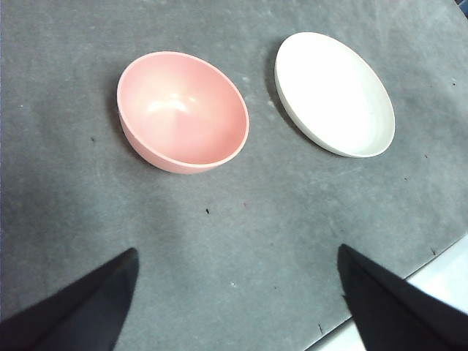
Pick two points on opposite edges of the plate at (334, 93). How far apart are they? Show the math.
Real size ≈ 19.9 cm
Opposite edges: (281, 44), (386, 149)
Apparent size = √((386 − 281)² + (149 − 44)²) = 148 px
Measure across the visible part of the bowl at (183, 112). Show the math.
Real size ≈ 11.9 cm
Opposite edges: (162, 52), (202, 171)
Apparent size = √((202 − 162)² + (171 − 52)²) = 126 px
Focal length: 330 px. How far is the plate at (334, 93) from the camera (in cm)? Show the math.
Depth = focal length × real size ÷ apparent size = 330 × 19.9 ÷ 148 = 44.4 cm
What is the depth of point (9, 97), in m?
0.286
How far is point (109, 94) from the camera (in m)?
0.330
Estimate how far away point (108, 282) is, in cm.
9.9
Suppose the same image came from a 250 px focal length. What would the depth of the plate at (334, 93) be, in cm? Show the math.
Depth = focal length × real size ÷ apparent size = 250 × 19.9 ÷ 148 = 33.6 cm
